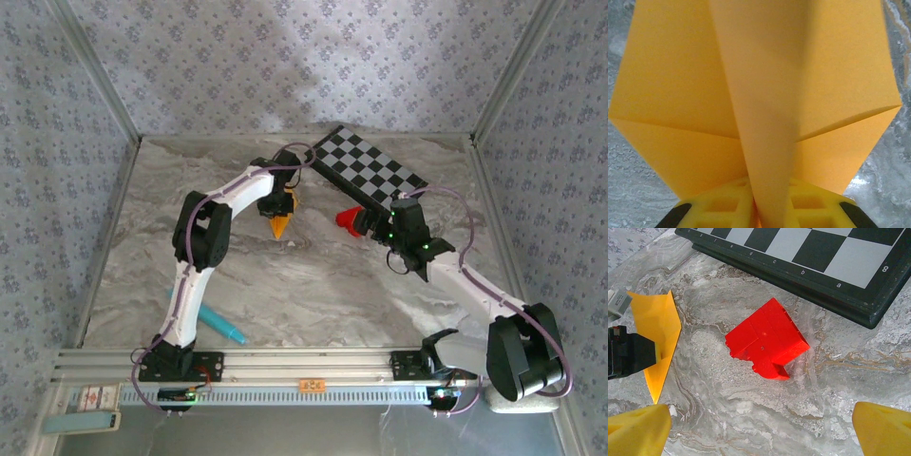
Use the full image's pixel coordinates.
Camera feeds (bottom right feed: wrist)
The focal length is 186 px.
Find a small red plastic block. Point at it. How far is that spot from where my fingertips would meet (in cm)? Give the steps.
Where the fingertips would meet: pixel (762, 412), depth ≈ 9.3 cm
Small red plastic block: pixel (767, 338), depth ≈ 19.9 cm
Ahead = object depth − fingertip depth = 19.9 − 9.3 = 10.6 cm
Right of the fingertips ≈ 0.7 cm
Down from the fingertips ≈ -3.9 cm
Distance = √(ahead² + right² + down²) = √(10.6² + 0.7² + (-3.9)²) = 11.3 cm
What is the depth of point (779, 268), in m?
0.202
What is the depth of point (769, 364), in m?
0.190
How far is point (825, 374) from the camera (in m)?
0.193
